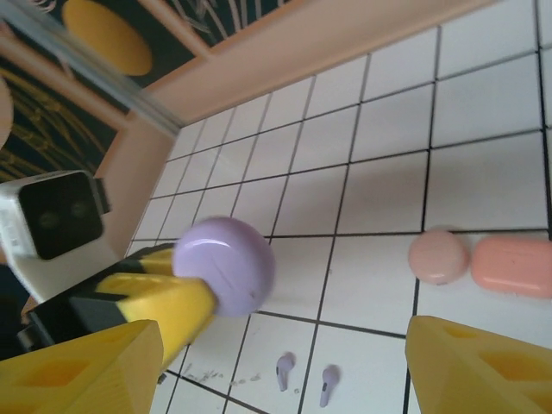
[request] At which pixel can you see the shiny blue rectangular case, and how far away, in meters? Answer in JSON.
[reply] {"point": null, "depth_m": null}
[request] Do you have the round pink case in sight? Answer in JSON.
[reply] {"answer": true}
